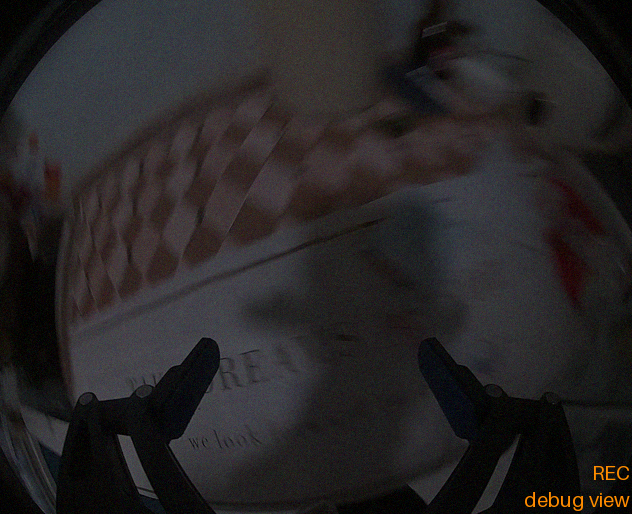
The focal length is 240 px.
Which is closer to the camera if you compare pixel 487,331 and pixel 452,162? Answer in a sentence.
Pixel 487,331 is closer to the camera.

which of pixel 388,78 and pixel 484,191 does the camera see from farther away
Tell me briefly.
Pixel 388,78, I'd say.

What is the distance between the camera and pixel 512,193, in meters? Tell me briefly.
0.178 metres, roughly.

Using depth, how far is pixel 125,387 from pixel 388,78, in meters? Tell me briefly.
0.523 metres

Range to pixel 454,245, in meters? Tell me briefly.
About 0.172 metres from the camera.

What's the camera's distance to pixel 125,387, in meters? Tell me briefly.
0.174 metres or so.

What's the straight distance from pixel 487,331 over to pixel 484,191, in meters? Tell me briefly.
Close to 0.130 metres.

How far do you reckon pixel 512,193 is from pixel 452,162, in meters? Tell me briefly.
Approximately 0.073 metres.

